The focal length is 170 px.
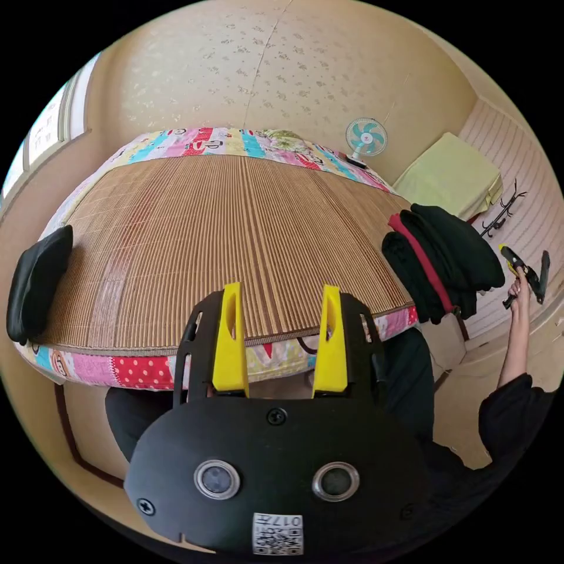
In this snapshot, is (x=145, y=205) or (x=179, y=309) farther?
(x=145, y=205)

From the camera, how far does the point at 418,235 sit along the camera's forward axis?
1.462 feet

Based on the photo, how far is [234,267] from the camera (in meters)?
0.357

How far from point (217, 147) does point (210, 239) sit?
84.5cm

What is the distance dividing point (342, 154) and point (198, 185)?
1.707 meters

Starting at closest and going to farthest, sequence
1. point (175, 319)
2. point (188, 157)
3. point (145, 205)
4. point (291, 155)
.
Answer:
1. point (175, 319)
2. point (145, 205)
3. point (188, 157)
4. point (291, 155)

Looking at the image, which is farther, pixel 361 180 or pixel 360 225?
pixel 361 180

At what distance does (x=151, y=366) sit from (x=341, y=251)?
21.59 inches

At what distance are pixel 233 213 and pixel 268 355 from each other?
404 millimetres

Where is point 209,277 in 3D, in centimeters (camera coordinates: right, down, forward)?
(-15.5, -2.0, 32.8)

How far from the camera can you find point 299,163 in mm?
881

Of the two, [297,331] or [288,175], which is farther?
[288,175]

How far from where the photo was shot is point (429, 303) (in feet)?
1.480

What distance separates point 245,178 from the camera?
1.953 ft

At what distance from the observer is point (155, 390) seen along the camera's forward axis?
21.0 centimetres

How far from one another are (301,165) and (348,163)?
784mm

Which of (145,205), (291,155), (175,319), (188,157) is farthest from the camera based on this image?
(291,155)

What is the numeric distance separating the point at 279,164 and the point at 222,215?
1.982ft

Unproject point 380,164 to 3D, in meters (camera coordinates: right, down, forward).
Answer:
(1.309, -1.640, 1.622)

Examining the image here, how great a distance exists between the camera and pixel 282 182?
2.139ft

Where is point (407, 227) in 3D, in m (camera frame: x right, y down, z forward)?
(0.454, -0.219, 0.478)

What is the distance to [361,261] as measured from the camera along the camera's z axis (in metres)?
0.493

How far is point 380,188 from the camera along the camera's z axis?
1.066 meters
